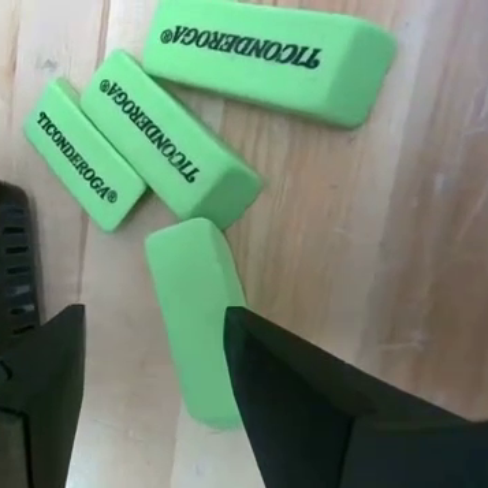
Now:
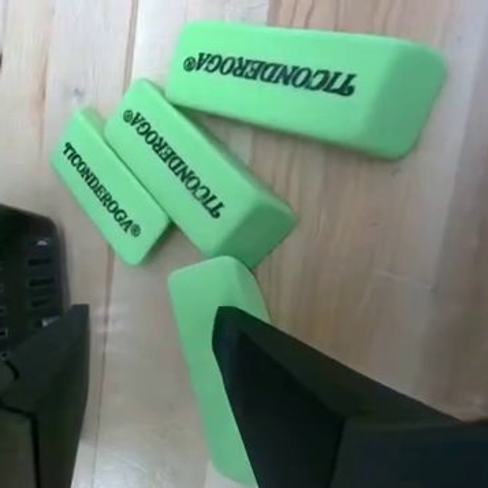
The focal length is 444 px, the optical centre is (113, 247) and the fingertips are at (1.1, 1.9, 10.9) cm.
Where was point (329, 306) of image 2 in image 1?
[292, 263]
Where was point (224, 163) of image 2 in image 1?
[199, 131]
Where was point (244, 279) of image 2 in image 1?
[216, 240]
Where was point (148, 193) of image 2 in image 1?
[125, 160]
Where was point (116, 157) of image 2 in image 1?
[93, 126]
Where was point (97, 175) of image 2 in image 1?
[73, 144]
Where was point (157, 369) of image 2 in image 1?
[132, 330]
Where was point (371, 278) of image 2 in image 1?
[328, 236]
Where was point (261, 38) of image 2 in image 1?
[235, 14]
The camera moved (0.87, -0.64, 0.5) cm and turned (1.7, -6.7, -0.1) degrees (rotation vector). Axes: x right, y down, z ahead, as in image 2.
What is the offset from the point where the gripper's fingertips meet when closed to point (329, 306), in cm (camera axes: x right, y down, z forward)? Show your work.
Match in image 1: (292, 263)
Lens distortion: small
Corrected for the turn = (292, 263) rotated by (-1.7, 6.7, 0.1) degrees = (356, 278)
Parallax in y = 278 - 306 = -28 px
Pixels from centre = 278 - 247 = 31 px
Depth = (focal length · move down - pixels from centre · move ahead) / parallax = (444 · (-0.64) - 31 · 0.5) / (-28) = (-284.16 - 15.5) / (-28) = -299.66 / (-28) = 10.7 cm
Right of the camera = (x - centre x) · depth / focal length = (329 - 113) · 10.7 / 444 = 5.2 cm
Down from the camera = (y - centre y) · depth / focal length = (306 - 247) · 10.7 / 444 = 1.4 cm
Offset = (right, down, depth) - fingertips = (5.2, 1.4, 10.7) - (1.1, 1.9, 10.9) = (4.1, -0.5, -0.2) cm
Between the fingers? maybe
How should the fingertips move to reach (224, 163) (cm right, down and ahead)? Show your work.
Match in image 1: (199, 131)
Lens distortion: small
Corrected for the turn = (199, 131) rotated by (-1.7, 6.7, 0.1) degrees = (254, 142)
Parallax in x = 254 - 224 = 30 px
Pixels from centre = 254 - 113 = 141 px
Depth = (focal length · move right - pixels from centre · move ahead) / parallax = (444 · 0.87 - 141 · 0.5) / 30 = (386.28 - 70.5) / 30 = 315.78 / 30 = 10.5 cm
Right of the camera = (x - centre x) · depth / focal length = (224 - 113) · 10.5 / 444 = 2.6 cm
Down from the camera = (y - centre y) · depth / focal length = (163 - 247) · 10.5 / 444 = -2.0 cm
Offset = (right, down, depth) - fingertips = (2.6, -2.0, 10.5) - (1.1, 1.9, 10.9) = (1.5, -3.9, -0.4) cm
Between the fingers? no
